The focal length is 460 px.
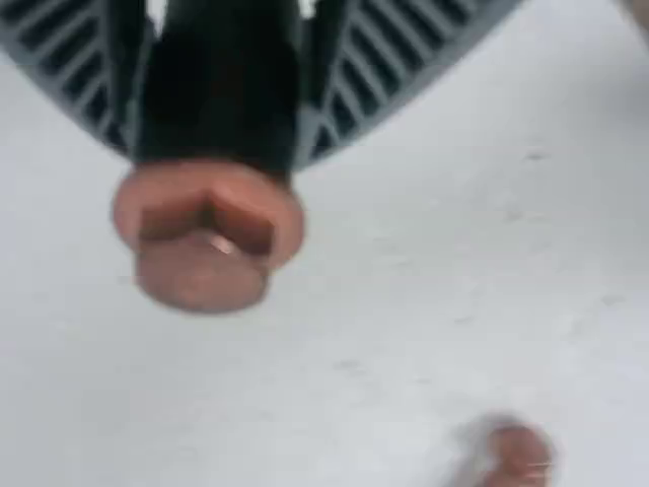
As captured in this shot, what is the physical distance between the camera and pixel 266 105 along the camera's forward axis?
0.190 feet

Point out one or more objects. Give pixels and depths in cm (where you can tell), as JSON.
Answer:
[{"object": "black sleeve", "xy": [219, 91], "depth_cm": 5.6}, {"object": "mat", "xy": [406, 355]}]

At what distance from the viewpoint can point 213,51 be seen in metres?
0.058

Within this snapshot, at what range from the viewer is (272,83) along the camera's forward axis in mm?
60

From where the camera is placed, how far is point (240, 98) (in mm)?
56

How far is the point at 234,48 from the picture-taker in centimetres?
5.8
